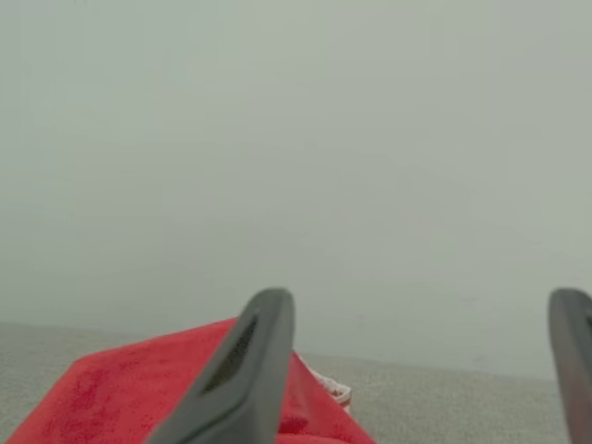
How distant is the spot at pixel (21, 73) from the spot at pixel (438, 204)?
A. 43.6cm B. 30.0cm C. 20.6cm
A
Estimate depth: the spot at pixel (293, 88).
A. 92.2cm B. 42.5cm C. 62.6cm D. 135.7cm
C
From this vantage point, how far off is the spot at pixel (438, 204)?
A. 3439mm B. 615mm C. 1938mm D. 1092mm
B
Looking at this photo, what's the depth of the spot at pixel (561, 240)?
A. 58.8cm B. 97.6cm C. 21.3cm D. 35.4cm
A
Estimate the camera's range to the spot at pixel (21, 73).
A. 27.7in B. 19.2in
A
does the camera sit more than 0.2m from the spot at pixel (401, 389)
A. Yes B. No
A
